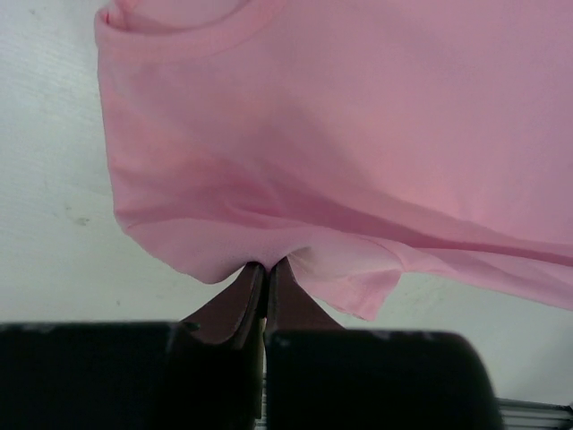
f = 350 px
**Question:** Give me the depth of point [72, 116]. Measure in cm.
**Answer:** roughly 19.6 cm

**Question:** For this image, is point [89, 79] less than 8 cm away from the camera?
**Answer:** no

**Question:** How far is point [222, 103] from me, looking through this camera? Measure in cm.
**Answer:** roughly 19.6 cm

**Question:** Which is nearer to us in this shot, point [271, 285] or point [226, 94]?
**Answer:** point [271, 285]

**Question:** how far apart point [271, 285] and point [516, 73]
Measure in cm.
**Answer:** roughly 21.8 cm

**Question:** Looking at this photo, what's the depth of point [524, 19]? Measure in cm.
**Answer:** roughly 20.1 cm

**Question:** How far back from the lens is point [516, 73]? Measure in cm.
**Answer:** roughly 21.9 cm

